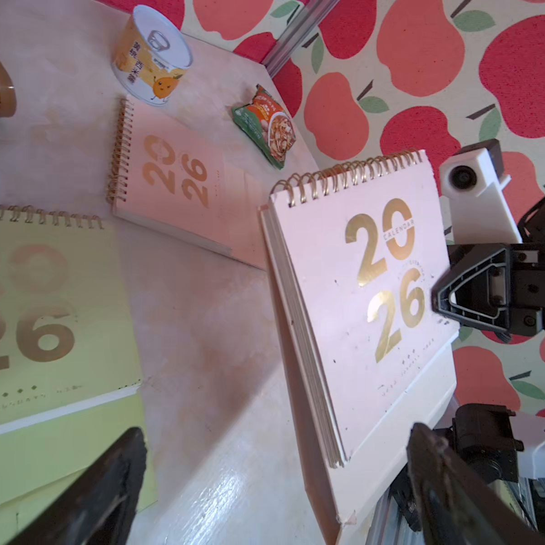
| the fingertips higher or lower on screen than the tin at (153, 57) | lower |
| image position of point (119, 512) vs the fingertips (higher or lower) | lower |
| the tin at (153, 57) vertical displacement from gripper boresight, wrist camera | 5 in up |
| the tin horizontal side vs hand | left |
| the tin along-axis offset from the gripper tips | 13 in |
